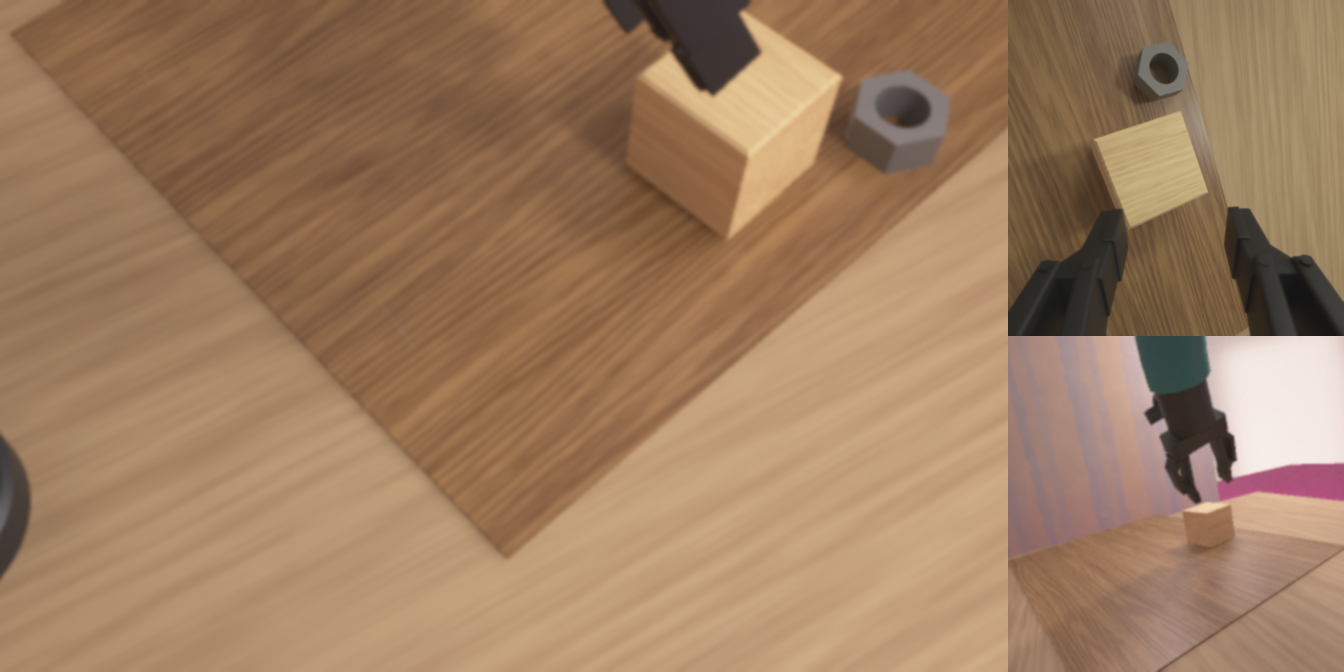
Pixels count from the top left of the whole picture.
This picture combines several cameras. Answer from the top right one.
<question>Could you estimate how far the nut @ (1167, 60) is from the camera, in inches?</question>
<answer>8.2 in</answer>
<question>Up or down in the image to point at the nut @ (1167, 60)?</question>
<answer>up</answer>
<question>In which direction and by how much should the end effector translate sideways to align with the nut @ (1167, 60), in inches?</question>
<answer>left 0.2 in</answer>
